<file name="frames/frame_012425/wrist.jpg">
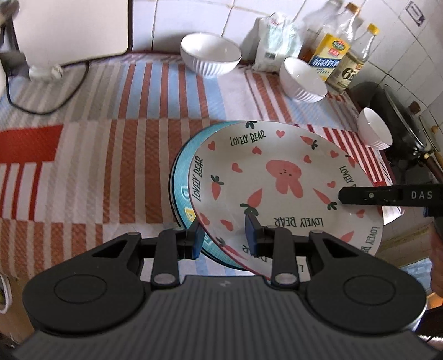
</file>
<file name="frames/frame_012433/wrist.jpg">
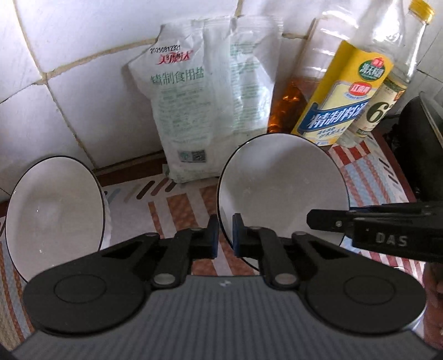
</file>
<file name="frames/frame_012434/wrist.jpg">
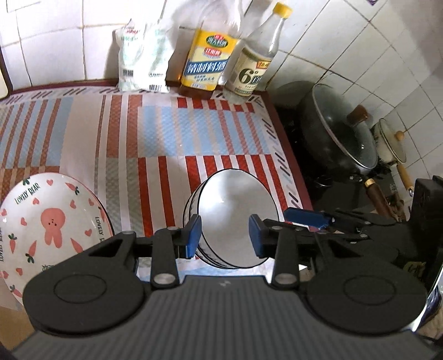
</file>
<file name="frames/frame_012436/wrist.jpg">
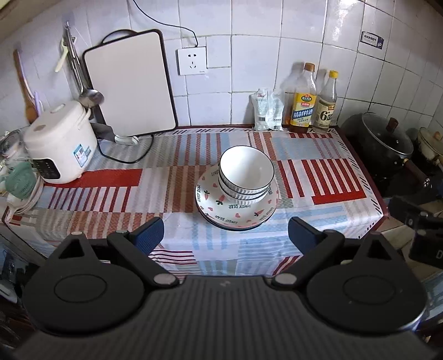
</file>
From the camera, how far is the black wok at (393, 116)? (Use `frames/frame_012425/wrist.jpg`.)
Estimated at 16.7in.
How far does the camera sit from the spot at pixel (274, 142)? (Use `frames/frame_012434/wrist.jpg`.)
I'd estimate 17.5in.
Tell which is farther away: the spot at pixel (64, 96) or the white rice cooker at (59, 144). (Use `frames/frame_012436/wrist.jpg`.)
The farther one is the spot at pixel (64, 96).
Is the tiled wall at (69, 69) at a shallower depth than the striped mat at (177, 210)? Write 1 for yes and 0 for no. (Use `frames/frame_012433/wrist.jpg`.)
1
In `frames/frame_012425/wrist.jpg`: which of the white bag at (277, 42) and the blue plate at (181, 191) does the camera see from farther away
The white bag, it's more distant.
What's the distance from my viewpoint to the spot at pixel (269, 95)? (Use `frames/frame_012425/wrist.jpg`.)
It's about 15.8in away.
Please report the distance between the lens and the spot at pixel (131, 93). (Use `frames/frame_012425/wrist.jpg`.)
I'd say 12.3in.
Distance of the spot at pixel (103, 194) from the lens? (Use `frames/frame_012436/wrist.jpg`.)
It's 21.1in away.
